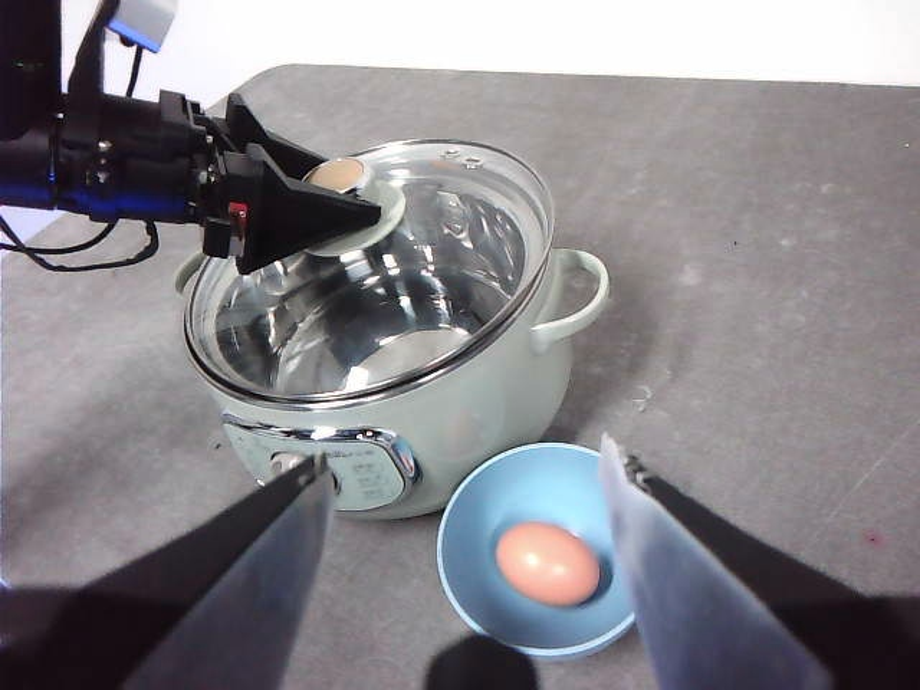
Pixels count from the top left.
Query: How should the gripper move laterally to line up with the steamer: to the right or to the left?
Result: Right.
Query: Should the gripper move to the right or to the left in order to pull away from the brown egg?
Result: Left.
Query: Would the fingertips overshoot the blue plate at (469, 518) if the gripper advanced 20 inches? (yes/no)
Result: Yes.
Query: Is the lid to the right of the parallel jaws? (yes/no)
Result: No.
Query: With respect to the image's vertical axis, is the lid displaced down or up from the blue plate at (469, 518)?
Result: Up.
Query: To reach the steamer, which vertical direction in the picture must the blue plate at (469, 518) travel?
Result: Up.
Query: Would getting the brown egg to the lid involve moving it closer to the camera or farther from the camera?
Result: Farther.
